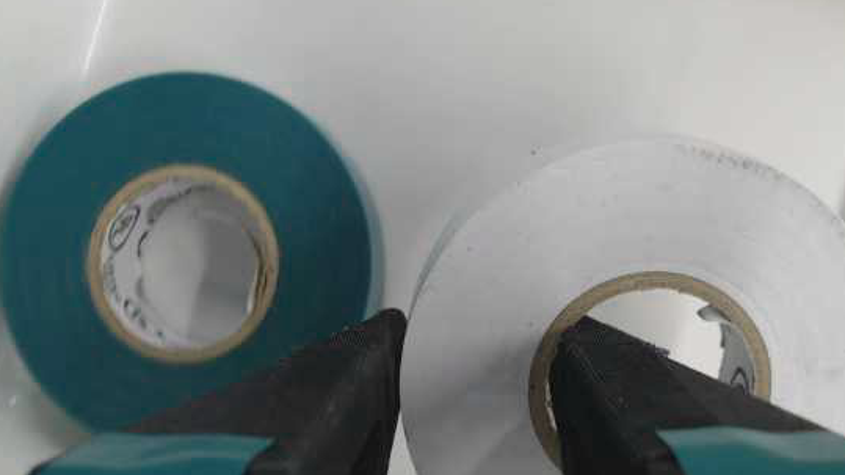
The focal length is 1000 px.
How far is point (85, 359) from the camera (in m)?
0.188
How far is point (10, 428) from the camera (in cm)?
20.3
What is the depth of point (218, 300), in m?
0.202
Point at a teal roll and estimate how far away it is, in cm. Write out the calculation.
Pixel: (213, 123)
Edges: (7, 318), (336, 154)
Apparent size = sqrt((336 - 7)^2 + (318 - 154)^2) = 368 px
True size: about 6.9 cm
Depth = focal length * true size / apparent size = 1000 * 6.9 / 368 = 18.8 cm
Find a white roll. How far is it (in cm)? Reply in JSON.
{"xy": [692, 209], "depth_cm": 12.4}
